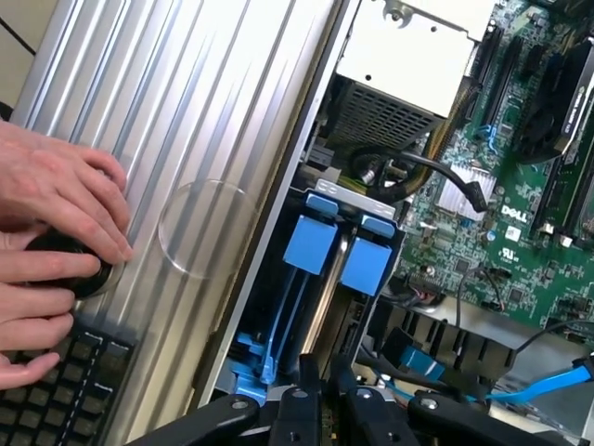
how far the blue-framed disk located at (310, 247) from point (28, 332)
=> 0.208 m
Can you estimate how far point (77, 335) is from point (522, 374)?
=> 0.420 m
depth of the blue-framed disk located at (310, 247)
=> 0.192 m
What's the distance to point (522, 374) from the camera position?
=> 0.359 m
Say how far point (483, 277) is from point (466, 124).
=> 0.144 m
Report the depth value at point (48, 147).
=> 0.277 m
